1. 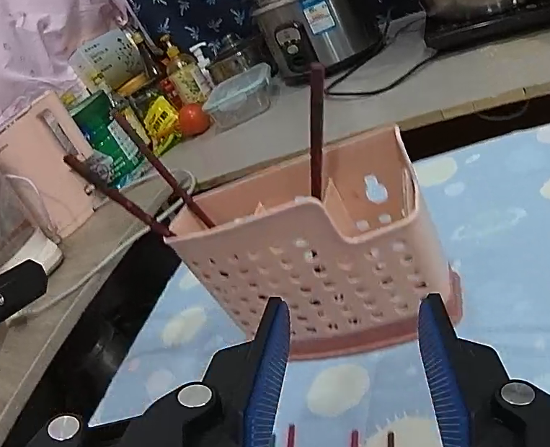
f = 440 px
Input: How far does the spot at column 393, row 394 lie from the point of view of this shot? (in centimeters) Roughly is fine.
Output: Somewhere near 29 centimetres.
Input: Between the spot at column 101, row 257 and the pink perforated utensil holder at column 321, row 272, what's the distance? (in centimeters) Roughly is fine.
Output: ~42 centimetres
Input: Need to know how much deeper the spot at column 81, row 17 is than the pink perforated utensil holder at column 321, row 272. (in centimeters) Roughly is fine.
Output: Close to 79 centimetres.
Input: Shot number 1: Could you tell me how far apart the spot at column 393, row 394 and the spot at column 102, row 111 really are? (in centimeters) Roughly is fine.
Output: The distance is about 82 centimetres.
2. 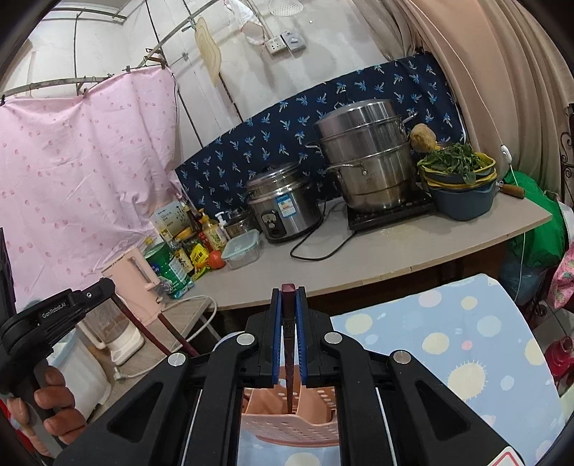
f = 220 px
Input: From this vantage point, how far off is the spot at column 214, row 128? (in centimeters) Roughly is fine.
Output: Approximately 106 centimetres.
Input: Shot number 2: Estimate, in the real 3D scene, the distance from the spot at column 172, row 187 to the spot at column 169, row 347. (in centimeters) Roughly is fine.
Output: approx 92 centimetres
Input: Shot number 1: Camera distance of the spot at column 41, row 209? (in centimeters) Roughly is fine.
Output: Around 75 centimetres.
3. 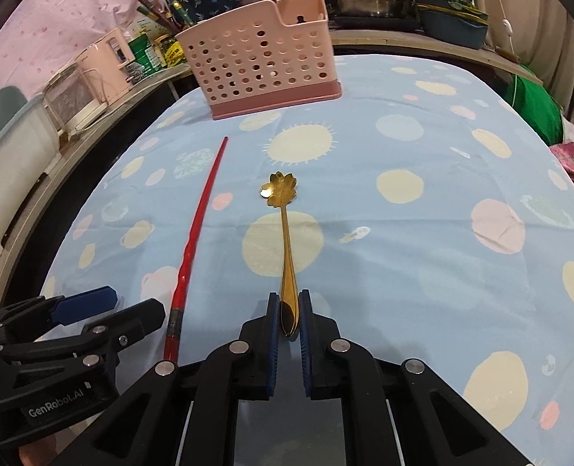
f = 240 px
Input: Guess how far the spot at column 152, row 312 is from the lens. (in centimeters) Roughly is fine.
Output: 12 centimetres, roughly.
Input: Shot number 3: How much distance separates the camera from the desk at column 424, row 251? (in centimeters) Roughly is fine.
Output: It's roughly 12 centimetres from the lens.
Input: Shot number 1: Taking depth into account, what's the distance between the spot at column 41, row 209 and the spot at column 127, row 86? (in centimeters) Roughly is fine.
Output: The distance is about 53 centimetres.
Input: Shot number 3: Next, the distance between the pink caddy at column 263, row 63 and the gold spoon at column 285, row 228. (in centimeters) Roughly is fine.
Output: Estimated: 22 centimetres.
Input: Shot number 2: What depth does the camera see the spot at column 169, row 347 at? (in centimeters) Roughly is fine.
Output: I'd estimate 46 centimetres.
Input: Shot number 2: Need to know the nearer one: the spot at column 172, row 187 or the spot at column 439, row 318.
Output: The spot at column 439, row 318 is nearer the lens.
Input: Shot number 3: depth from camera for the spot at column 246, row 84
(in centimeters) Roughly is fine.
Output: The spot at column 246, row 84 sits about 26 centimetres away.
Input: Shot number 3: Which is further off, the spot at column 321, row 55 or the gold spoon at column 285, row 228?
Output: The spot at column 321, row 55 is the farther one.
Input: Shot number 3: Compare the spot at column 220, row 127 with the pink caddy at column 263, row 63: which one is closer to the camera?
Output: The pink caddy at column 263, row 63 is nearer the lens.
